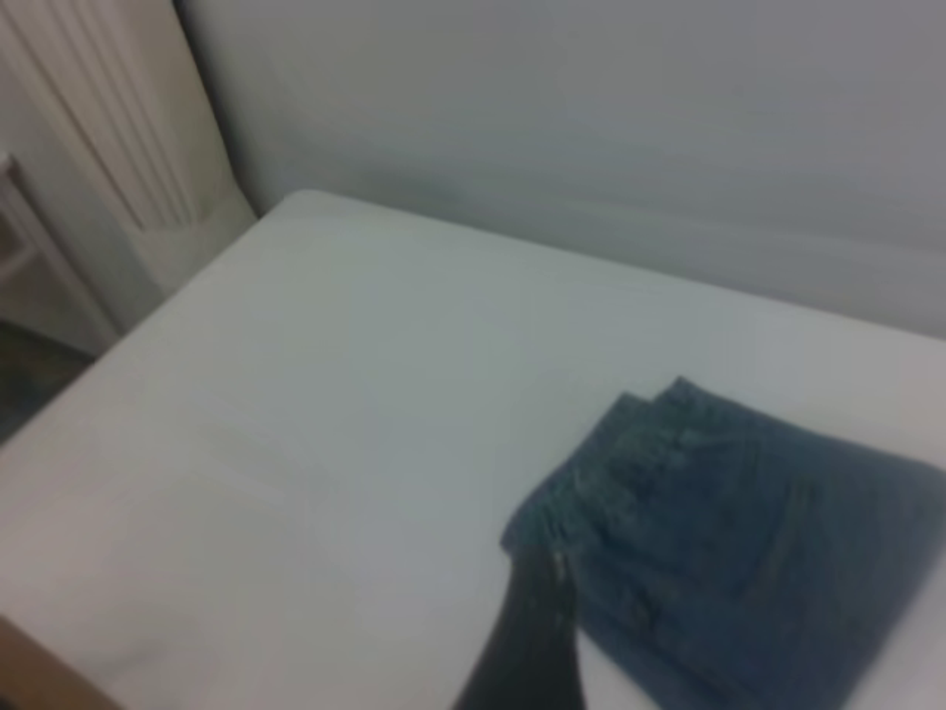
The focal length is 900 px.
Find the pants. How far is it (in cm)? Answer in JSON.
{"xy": [738, 562], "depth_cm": 64.1}
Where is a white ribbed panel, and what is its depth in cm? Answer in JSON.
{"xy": [102, 147], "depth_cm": 113.8}
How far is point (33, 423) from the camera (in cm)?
99.6
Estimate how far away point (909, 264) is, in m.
0.824
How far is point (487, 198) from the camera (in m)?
1.082
